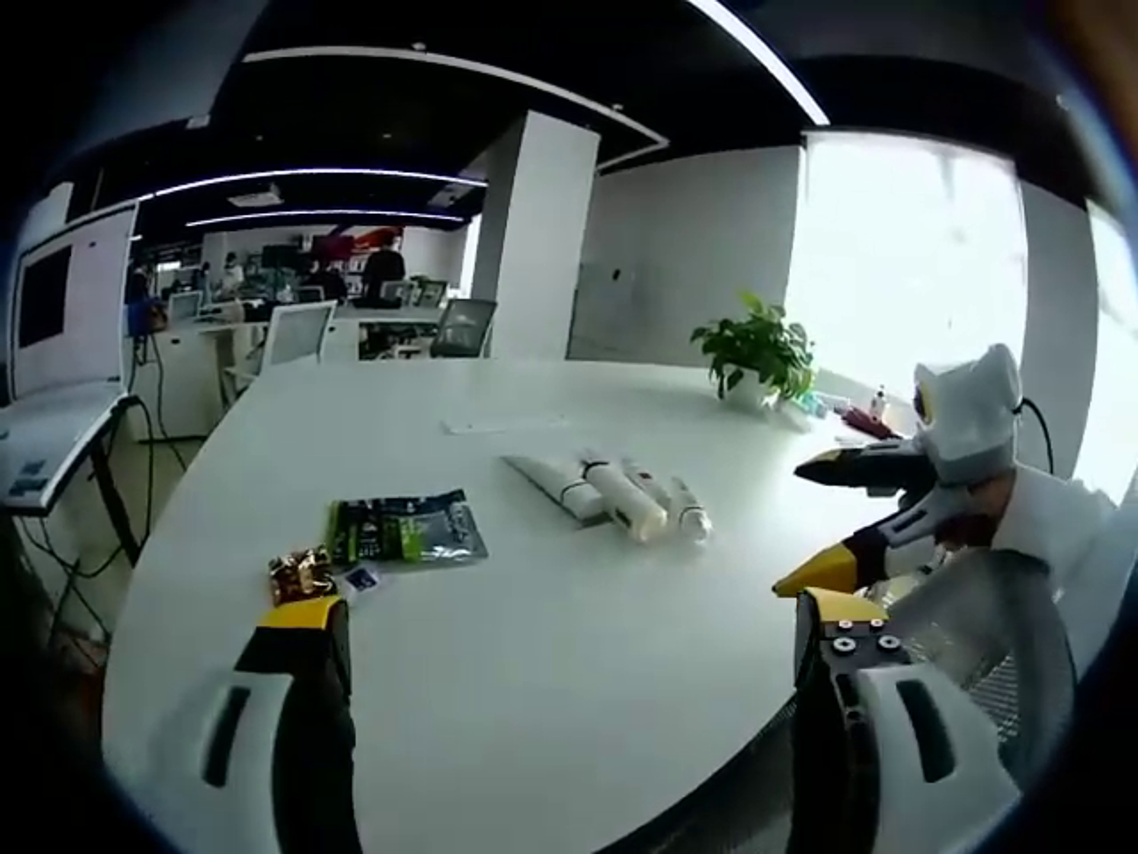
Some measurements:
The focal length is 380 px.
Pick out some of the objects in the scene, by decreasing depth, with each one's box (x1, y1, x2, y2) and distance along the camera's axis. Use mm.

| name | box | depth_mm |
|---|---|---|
| office chair | [429, 299, 496, 358] | 2285 |
| office chair | [224, 301, 336, 399] | 1347 |
| green potted plant | [690, 294, 814, 409] | 988 |
| white tube | [622, 457, 672, 512] | 488 |
| white tube | [501, 455, 606, 521] | 441 |
| white tube | [672, 477, 713, 543] | 412 |
| white tube | [581, 450, 667, 543] | 395 |
| small white packet | [334, 562, 391, 608] | 267 |
| gold foil packet | [268, 546, 336, 607] | 239 |

